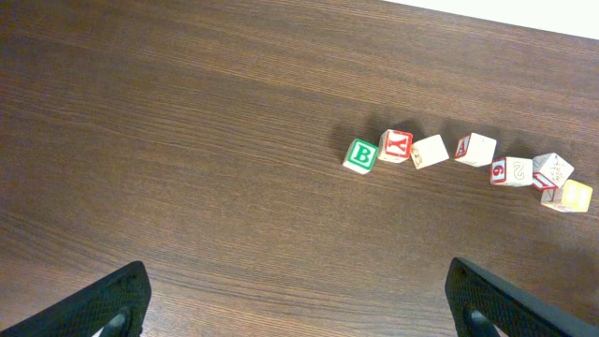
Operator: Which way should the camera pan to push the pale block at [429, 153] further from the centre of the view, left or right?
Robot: Left.
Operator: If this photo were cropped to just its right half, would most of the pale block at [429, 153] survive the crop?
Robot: Yes.
